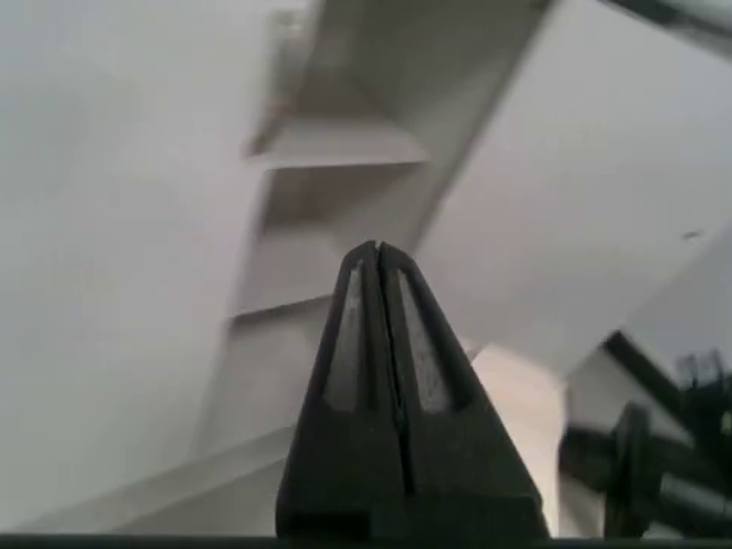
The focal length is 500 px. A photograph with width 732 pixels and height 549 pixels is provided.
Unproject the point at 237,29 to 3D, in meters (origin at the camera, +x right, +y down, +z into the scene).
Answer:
(-0.086, -0.162, 0.324)

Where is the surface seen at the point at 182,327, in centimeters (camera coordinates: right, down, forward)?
(-16.5, 4.7, 43.1)

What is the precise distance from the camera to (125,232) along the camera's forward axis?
1.126ft

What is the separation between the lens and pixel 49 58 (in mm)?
257

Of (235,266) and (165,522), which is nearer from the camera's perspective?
(235,266)

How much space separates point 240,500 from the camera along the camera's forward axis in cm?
70.9

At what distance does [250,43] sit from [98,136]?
119mm

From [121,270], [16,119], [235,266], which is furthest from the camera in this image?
[235,266]

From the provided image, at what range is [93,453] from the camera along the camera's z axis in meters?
0.446

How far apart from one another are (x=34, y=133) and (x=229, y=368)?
44.2cm

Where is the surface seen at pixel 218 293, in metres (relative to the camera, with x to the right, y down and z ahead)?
(-0.134, 0.017, 0.438)

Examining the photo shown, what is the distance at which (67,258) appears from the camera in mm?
323

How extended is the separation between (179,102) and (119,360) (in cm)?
22.1

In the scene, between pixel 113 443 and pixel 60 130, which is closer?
pixel 60 130

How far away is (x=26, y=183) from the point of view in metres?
0.281

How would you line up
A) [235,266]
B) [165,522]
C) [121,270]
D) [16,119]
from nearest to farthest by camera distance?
[16,119] → [121,270] → [235,266] → [165,522]

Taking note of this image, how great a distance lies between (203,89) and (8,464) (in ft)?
1.118

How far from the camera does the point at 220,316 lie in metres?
0.456

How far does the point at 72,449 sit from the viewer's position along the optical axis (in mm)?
424

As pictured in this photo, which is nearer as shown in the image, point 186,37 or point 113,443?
point 186,37

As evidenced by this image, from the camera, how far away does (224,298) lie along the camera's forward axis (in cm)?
44.8

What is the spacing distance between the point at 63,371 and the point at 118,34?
0.253 metres

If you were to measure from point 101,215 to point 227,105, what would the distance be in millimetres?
115
